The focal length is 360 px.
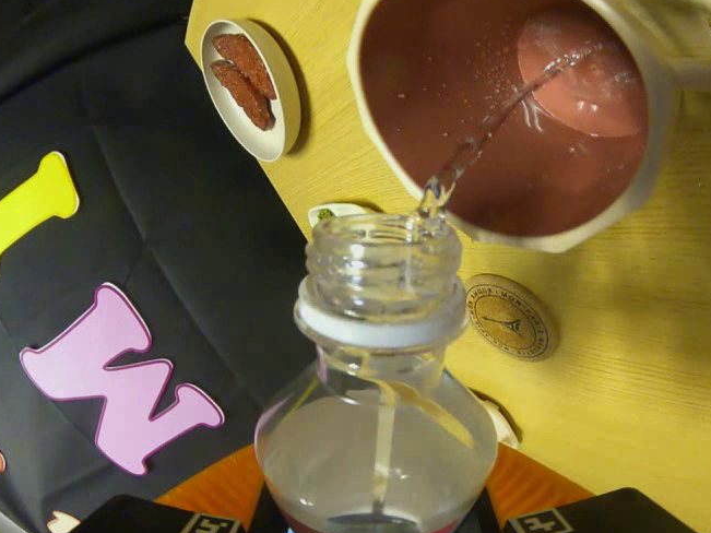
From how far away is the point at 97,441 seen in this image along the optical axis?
19.68 inches

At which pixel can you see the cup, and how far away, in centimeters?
[510, 101], 12.9 centimeters

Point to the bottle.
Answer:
[378, 394]

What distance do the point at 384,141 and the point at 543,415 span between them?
0.396m

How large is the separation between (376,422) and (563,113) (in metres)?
0.160

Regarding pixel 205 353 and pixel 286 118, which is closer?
pixel 286 118

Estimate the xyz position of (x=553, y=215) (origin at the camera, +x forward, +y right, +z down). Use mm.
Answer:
(95, 59, -18)

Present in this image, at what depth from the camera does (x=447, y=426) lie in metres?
0.083

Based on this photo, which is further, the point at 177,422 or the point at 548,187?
the point at 177,422

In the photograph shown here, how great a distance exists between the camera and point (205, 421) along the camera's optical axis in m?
0.583

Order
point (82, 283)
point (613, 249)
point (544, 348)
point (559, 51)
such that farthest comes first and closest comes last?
point (82, 283) → point (544, 348) → point (613, 249) → point (559, 51)

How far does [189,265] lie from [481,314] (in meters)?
0.506

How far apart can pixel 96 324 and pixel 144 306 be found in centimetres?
11.3

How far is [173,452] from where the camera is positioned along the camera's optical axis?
1.818ft

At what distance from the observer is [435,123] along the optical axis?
112mm

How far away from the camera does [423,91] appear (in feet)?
0.348

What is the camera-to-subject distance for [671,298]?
5.47 inches

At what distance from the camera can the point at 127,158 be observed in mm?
564

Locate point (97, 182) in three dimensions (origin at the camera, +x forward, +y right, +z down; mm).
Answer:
(543, -500, -194)

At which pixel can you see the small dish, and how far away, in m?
(252, 87), 0.341 m
